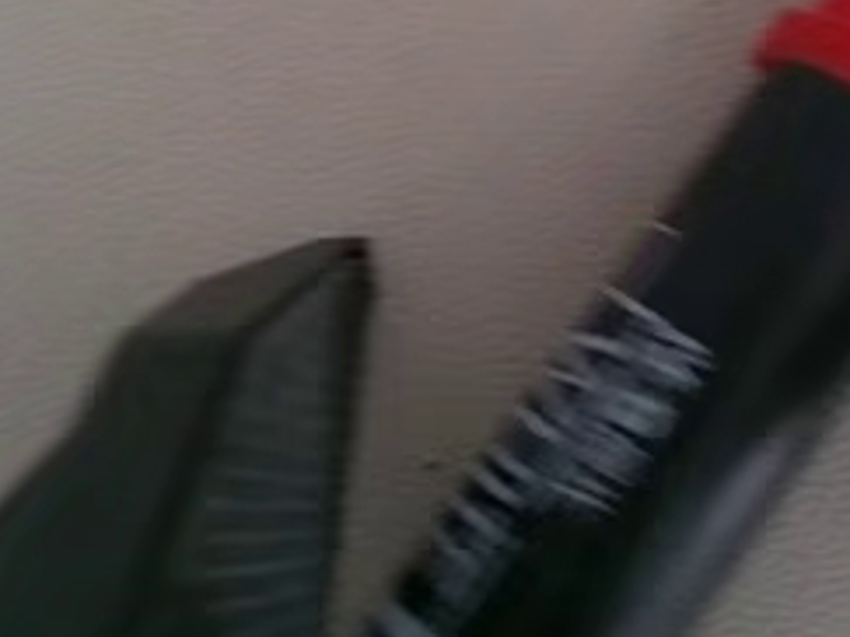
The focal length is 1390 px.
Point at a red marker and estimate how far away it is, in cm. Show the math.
Pixel: (690, 393)
Endpoints: (597, 301), (810, 449)
Size in pixels = √((810 - 597)² + (449 - 301)²) = 259 px
Actual size ≈ 1.7 cm
Distance = focal length × actual size / size in pixels = 1390 × 1.7 / 259 = 9.1 cm
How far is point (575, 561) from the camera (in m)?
0.09
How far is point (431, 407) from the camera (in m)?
0.10
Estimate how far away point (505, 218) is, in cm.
10.1
